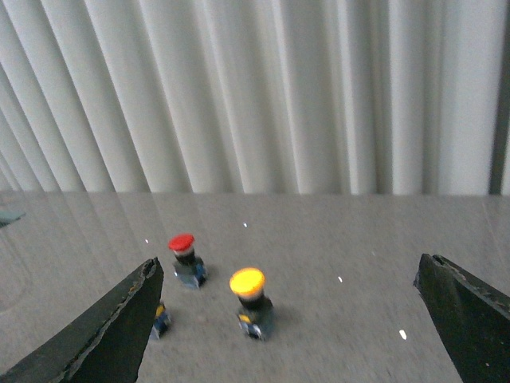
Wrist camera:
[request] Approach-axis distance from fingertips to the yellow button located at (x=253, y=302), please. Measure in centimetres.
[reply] 16.2 cm
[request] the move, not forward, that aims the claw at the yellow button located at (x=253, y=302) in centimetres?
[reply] 1.1 cm to the left; 20.0 cm down
